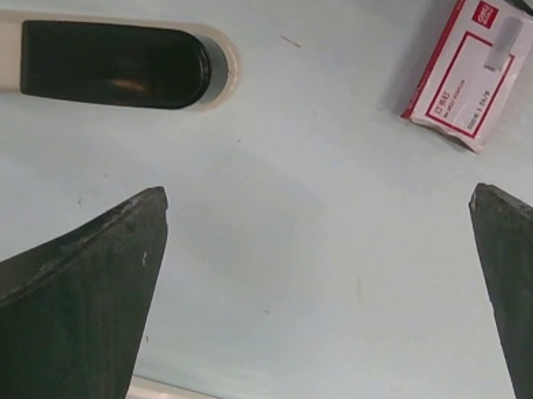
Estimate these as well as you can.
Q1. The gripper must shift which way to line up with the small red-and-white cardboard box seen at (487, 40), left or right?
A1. That's right.

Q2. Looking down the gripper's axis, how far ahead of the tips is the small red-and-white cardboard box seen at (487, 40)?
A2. Roughly 10.1 cm.

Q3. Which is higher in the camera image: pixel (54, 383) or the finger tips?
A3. In the camera image, the finger tips appear higher than pixel (54, 383).

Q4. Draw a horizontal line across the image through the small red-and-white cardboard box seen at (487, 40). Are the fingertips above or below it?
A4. In the image, the fingertips are below the small red-and-white cardboard box seen at (487, 40).

